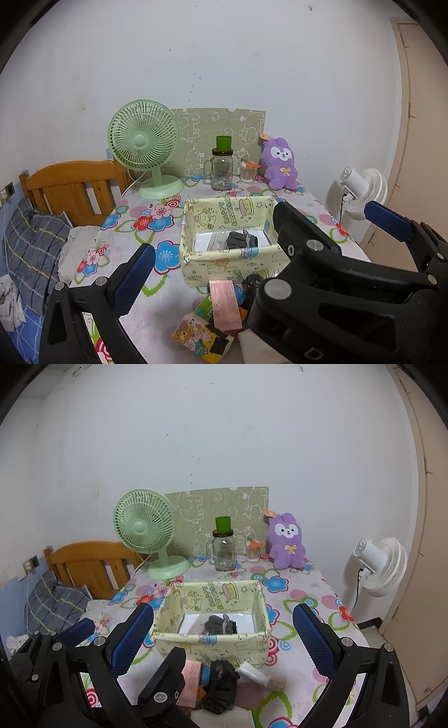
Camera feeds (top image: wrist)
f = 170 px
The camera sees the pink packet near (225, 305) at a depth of 8.6 inches.
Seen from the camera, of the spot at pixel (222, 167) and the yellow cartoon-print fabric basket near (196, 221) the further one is the spot at pixel (222, 167).
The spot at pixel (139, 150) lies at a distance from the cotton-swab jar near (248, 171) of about 15.6 inches.
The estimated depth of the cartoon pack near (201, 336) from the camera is 6.7 inches.
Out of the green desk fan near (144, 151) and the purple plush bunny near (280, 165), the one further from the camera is the purple plush bunny.
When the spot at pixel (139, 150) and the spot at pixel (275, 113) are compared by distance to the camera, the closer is the spot at pixel (139, 150).
